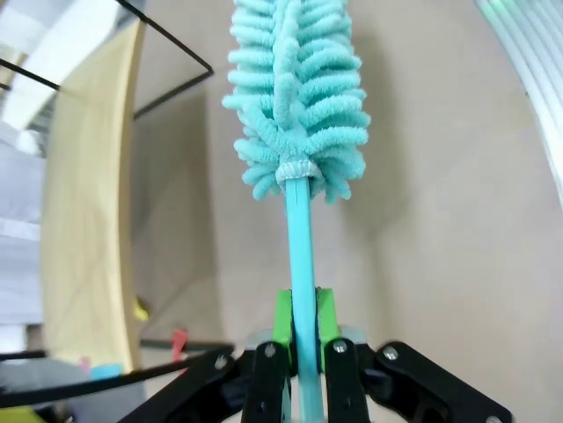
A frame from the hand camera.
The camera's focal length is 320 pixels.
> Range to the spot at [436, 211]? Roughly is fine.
30cm
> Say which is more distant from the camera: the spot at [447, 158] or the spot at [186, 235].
The spot at [186, 235]
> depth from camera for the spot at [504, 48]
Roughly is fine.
28cm
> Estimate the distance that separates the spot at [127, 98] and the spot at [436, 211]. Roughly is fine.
34cm
